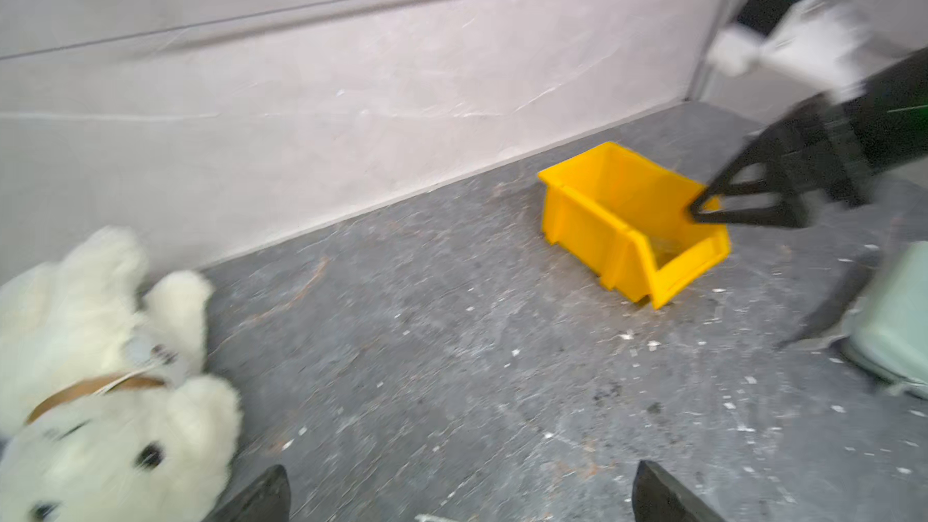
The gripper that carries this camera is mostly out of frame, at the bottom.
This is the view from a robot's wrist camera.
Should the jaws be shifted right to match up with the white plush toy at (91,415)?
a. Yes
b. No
b
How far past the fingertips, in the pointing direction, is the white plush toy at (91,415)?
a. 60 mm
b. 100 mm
b
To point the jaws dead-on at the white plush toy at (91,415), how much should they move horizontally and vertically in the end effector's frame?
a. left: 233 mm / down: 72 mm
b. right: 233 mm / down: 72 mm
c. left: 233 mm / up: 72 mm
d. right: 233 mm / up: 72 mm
a
